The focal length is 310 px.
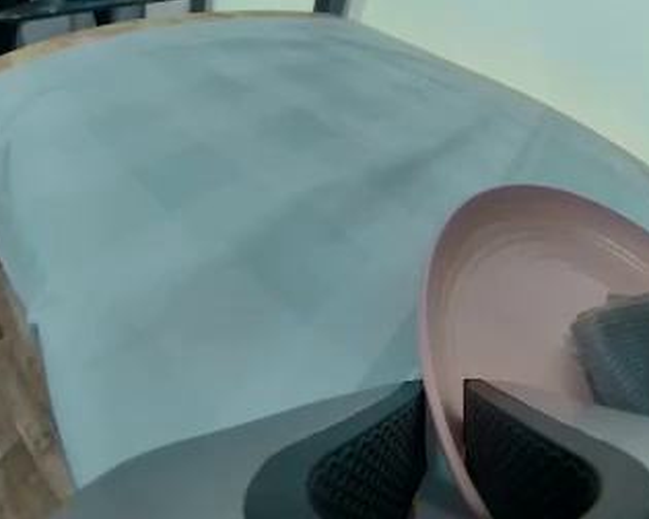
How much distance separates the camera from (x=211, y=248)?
0.15 metres

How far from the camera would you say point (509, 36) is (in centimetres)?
65.3

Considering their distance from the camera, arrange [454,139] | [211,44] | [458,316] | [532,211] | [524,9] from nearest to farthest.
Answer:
[458,316] < [532,211] < [454,139] < [211,44] < [524,9]

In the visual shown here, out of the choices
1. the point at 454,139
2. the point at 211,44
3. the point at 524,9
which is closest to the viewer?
the point at 454,139

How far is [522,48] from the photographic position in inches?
25.45

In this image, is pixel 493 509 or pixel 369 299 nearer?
pixel 493 509

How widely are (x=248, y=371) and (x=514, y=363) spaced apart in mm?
111

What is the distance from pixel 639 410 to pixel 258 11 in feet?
2.67

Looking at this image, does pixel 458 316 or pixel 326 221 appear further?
pixel 326 221

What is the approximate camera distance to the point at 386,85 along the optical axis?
0.35m

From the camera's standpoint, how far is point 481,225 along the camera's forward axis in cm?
14.7

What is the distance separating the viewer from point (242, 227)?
0.542 feet

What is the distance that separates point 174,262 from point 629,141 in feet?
3.42

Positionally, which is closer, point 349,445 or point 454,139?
point 349,445

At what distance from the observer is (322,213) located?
17.9 cm

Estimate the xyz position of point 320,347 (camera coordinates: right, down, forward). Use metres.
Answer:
(-0.002, 0.035, 0.127)

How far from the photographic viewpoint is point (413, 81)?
38.5 cm

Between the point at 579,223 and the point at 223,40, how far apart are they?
48.3 cm

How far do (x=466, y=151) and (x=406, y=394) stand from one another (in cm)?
24.5

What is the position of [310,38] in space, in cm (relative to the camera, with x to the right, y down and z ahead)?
(-4.8, -36.1, 46.4)

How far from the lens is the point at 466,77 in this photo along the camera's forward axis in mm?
489

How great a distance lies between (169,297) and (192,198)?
63mm

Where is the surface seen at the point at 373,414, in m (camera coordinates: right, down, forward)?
(0.012, 0.045, 0.087)
